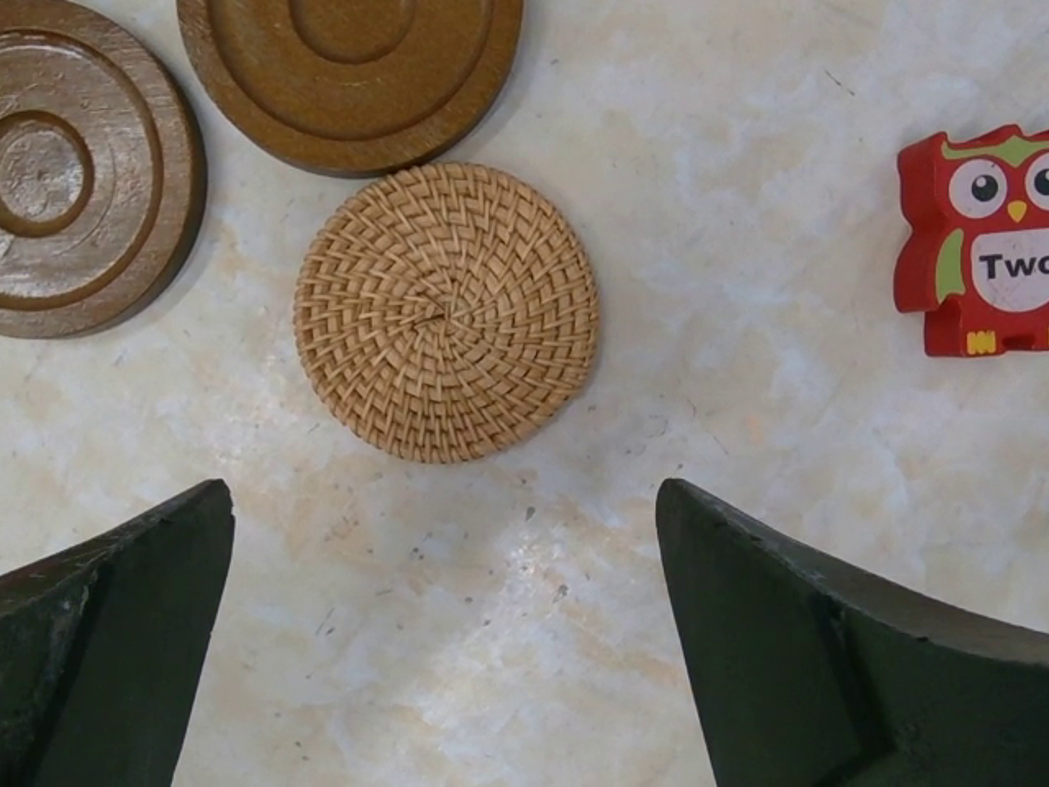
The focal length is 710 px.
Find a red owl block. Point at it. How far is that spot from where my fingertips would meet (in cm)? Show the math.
Where the fingertips would meet: at (443, 496), depth ≈ 14.9 cm
Red owl block: at (1002, 238), depth ≈ 21.5 cm
Ahead = object depth - fingertip depth = 21.5 - 14.9 = 6.6 cm
Right of the fingertips ≈ 17.0 cm
Down from the fingertips ≈ -6.9 cm
Straight-line distance = √(ahead² + right² + down²) = √(6.6² + 17.0² + (-6.9)²) = 19.5 cm
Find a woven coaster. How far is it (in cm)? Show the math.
Position in the image: (448, 313)
Opposite edges: (306, 375), (583, 251)
Size in pixels = √((583 - 306)² + (375 - 251)²) = 303 px
True size ≈ 10.0 cm
Distance = focal length · true size / size in pixels = 710 · 10.0 / 303 = 23.4 cm
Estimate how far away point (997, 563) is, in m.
0.240
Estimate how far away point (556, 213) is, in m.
0.230
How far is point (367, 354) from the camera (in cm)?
23.5
